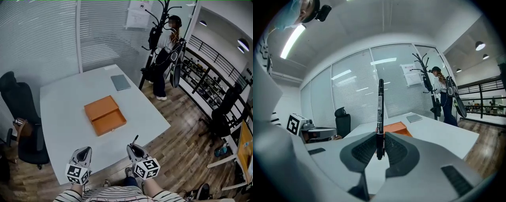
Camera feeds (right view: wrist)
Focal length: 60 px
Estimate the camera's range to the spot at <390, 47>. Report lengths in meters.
1.156 m from the camera.
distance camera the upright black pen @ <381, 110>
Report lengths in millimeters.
Its depth is about 110 mm.
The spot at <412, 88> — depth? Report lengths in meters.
I'd estimate 1.091 m.
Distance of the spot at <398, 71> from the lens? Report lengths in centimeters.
Looks like 112.2 cm.
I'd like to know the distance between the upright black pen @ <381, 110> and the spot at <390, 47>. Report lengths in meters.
It's about 1.715 m.
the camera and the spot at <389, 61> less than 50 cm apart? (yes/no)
no
